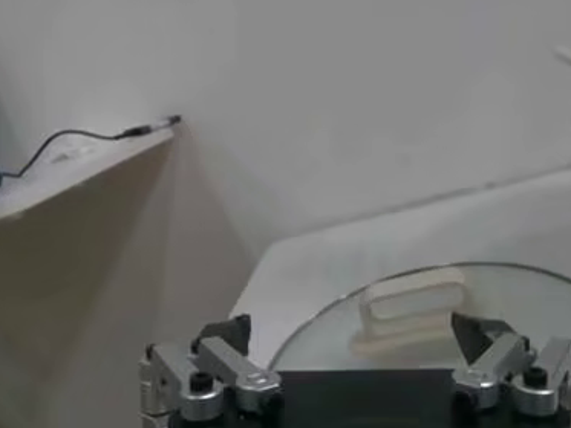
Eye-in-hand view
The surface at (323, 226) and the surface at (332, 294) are 21.5 cm apart.
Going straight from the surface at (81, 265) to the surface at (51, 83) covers 28.7 cm.
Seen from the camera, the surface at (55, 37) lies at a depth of 72.3 cm.
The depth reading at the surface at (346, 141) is 70.0 cm.
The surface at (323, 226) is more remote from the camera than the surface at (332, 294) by 20.4 cm.
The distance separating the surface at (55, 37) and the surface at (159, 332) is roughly 47.9 cm.
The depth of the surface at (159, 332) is 86.3 cm.
